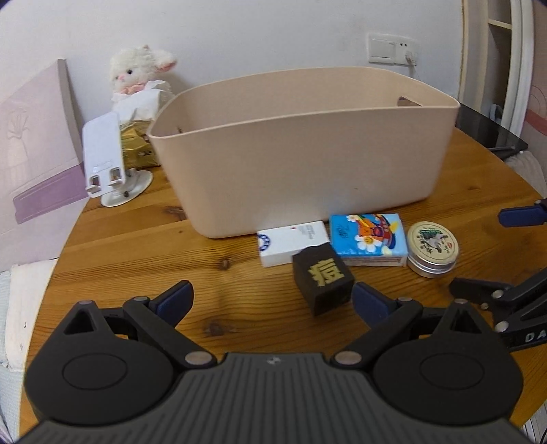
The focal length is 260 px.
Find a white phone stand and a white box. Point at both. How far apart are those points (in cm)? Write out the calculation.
White phone stand: pixel (108, 159), depth ≈ 29.2 cm
White box: pixel (291, 244), depth ≈ 21.7 cm
Difference in the image plane ≈ 26.8 cm
Depth difference = 29.2 - 21.7 = 7.5 cm
Straight-line distance = √(difference in the image plane² + depth difference²) = √(26.8² + 7.5²) = 27.8 cm
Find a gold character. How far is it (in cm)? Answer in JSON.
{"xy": [323, 278], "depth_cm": 16.9}
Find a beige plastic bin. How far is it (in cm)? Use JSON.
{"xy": [301, 164], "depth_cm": 18.6}
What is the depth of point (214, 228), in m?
0.230
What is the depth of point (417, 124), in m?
0.172
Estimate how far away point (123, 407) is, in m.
0.037
